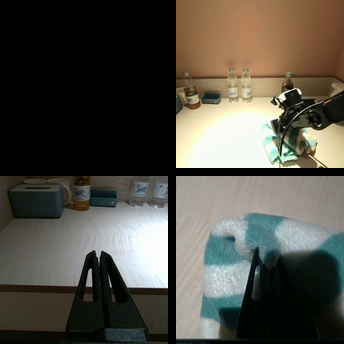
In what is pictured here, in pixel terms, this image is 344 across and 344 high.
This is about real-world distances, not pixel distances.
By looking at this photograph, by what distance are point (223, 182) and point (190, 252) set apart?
0.10 m

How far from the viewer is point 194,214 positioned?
0.637 feet

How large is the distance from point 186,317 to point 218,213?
13.8 cm

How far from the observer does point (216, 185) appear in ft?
0.64

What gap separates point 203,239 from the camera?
191 millimetres

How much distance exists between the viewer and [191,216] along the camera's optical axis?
0.19 metres

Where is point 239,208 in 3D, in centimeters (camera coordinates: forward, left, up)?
(19.1, 2.7, 6.6)

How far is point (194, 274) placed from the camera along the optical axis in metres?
0.19

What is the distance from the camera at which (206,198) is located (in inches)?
7.68

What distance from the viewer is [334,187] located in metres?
0.19

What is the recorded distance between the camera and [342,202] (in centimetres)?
18.4

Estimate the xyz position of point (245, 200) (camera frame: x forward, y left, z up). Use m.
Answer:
(0.192, 0.019, 0.076)

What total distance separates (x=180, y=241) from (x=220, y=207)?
0.226 feet

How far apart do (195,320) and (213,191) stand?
0.17 m

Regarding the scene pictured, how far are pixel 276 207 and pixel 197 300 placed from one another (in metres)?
0.15

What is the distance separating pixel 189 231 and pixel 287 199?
132 millimetres

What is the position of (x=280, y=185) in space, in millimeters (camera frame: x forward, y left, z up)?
(191, -26, 94)

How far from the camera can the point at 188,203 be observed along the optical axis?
0.20 metres
